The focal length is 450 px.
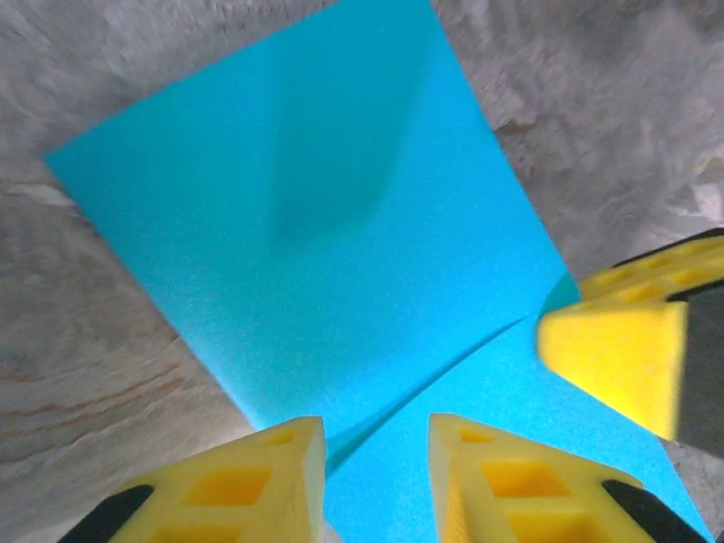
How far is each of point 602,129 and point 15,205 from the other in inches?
7.78

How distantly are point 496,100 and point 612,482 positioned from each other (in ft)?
0.41

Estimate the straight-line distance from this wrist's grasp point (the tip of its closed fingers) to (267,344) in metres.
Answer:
0.04

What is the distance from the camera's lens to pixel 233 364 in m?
0.11

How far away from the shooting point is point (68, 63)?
0.291 ft

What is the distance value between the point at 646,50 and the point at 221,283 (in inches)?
8.25

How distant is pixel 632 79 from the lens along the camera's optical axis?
0.629ft

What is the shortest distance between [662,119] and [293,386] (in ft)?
0.69

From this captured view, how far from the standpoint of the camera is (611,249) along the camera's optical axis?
192mm

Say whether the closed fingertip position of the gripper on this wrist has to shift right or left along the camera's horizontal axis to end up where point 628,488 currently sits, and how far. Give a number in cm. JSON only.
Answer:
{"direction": "right", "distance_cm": 3.5}

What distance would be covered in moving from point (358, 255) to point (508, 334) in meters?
0.05

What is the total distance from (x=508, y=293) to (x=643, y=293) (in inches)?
1.41

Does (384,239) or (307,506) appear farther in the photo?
(384,239)

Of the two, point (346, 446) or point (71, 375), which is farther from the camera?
point (346, 446)

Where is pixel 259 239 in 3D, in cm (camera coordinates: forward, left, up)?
(10.5, 2.6, 0.8)

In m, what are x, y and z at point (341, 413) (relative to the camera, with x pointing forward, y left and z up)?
(0.118, 0.007, -0.037)

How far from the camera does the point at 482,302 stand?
0.13 meters

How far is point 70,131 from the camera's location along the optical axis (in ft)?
0.29

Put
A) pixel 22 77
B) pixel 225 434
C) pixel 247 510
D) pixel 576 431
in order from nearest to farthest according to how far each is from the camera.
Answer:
1. pixel 247 510
2. pixel 22 77
3. pixel 225 434
4. pixel 576 431

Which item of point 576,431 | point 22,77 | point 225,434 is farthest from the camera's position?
point 576,431

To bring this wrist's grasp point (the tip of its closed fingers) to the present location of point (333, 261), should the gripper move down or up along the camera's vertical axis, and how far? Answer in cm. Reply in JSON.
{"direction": "up", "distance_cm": 3.8}

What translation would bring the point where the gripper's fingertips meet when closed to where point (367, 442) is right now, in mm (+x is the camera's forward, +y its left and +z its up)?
(28, 1, -12)

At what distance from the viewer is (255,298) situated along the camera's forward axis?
107mm

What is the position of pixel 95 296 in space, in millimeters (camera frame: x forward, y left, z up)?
(94, 58, -5)

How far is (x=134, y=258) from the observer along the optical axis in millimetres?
96

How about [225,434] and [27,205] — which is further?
[225,434]

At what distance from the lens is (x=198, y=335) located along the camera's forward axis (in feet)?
0.34
